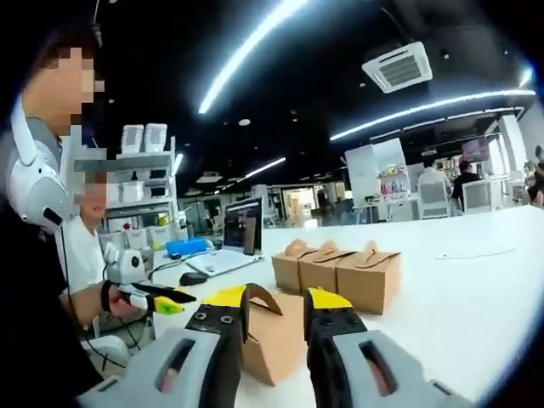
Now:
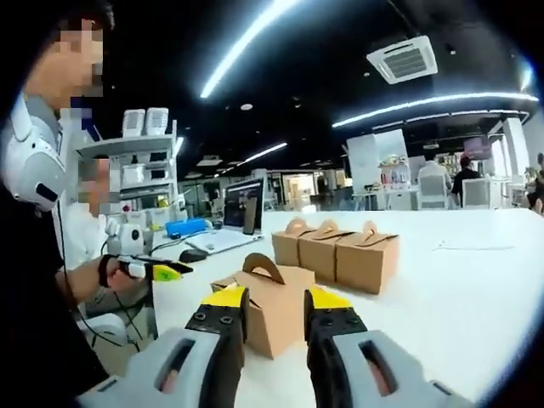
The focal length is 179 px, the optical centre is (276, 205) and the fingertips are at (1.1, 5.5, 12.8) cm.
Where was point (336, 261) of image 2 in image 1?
[337, 283]
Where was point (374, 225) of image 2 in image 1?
[375, 244]
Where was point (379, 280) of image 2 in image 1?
[382, 300]
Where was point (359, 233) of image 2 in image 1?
[360, 252]
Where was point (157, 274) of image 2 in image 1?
[159, 307]
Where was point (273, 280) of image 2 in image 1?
[270, 310]
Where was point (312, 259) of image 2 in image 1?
[313, 282]
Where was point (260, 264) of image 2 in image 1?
[257, 295]
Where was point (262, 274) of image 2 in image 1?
[259, 303]
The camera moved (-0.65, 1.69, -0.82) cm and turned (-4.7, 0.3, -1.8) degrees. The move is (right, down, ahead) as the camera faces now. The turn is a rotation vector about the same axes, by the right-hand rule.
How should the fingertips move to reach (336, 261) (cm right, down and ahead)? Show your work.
Match in image 1: (337, 283)
Lens distortion: too large to triangulate
Estimated depth: about 31.5 cm
Right of the camera: about 11.4 cm
Down from the camera: about 10.6 cm
Offset = (right, down, depth) - fingertips = (11.4, 10.6, 31.5) - (1.1, 5.5, 12.8) = (10.3, 5.1, 18.7) cm
Would closing now pinch that exact spot? no
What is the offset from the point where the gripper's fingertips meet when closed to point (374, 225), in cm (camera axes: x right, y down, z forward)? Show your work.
Match in image 1: (375, 244)
Lens distortion: too large to triangulate
Estimated depth: about 31.0 cm
Right of the camera: about 19.1 cm
Down from the camera: about 4.0 cm
Offset = (right, down, depth) - fingertips = (19.1, 4.0, 31.0) - (1.1, 5.5, 12.8) = (18.0, -1.5, 18.2) cm
Would closing now pinch that exact spot? no
